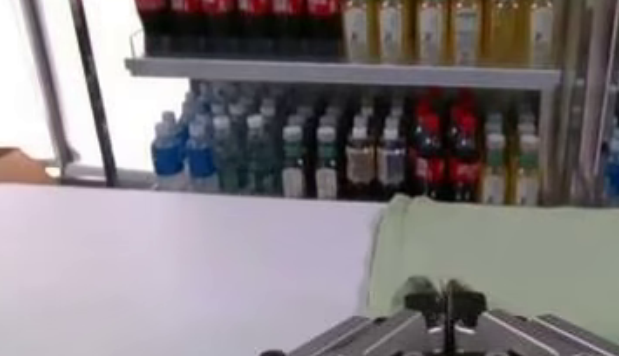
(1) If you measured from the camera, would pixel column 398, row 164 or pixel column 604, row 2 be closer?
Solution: pixel column 604, row 2
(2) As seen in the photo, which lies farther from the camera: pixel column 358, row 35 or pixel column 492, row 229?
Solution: pixel column 358, row 35
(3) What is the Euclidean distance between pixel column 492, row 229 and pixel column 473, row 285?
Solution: 7.2 cm
